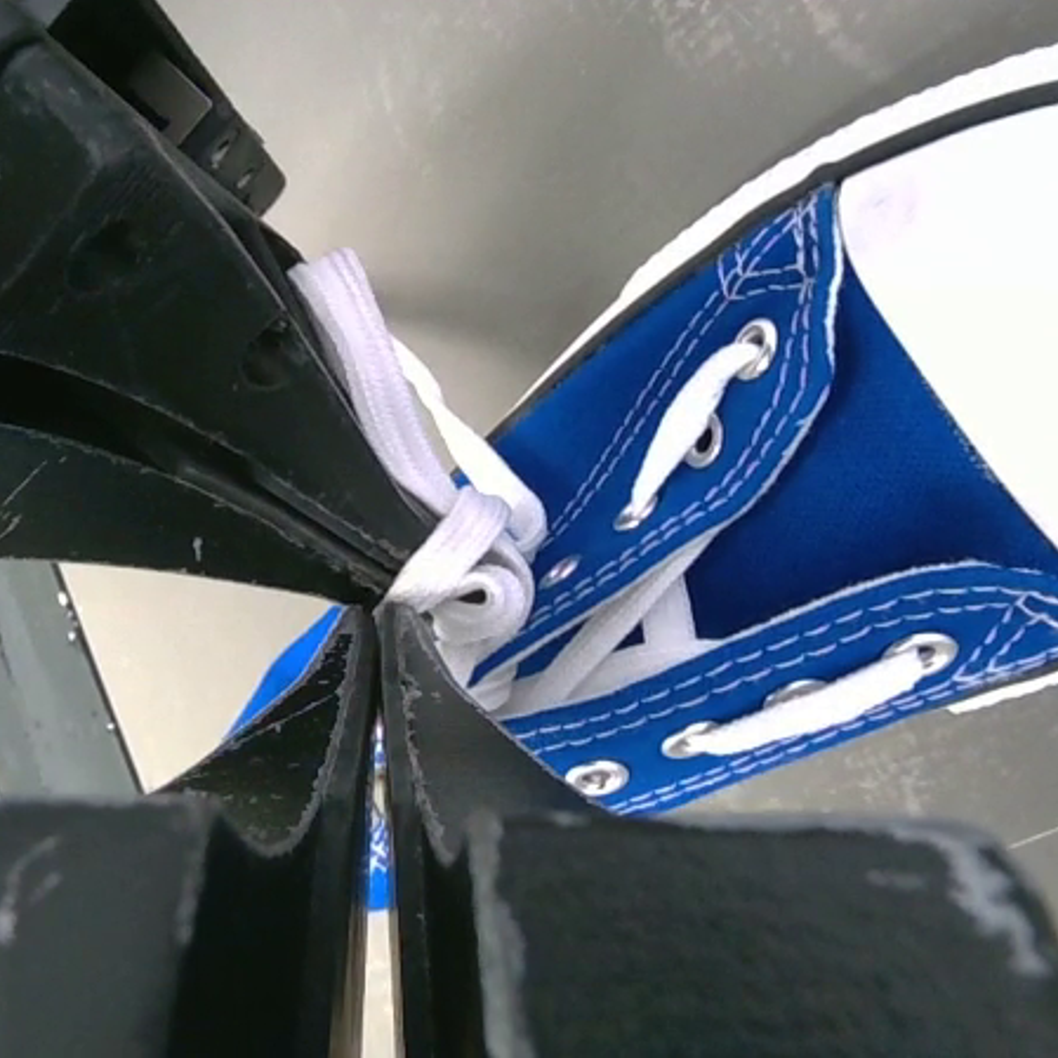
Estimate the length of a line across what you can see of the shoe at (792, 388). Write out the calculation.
Actual span ≈ 8.7 cm
Opposite edges: (736, 194), (890, 721)
Apparent span = sqrt((890 - 736)^2 + (721 - 194)^2) = 549 px
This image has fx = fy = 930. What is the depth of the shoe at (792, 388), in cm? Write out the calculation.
Depth = focal length * actual span / apparent span = 930 * 8.7 / 549 = 14.7 cm
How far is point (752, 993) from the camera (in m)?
0.03
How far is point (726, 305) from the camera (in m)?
0.15
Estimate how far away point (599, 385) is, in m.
0.17
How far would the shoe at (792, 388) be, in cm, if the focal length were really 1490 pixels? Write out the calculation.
Depth = focal length * actual span / apparent span = 1490 * 8.7 / 549 = 23.6 cm
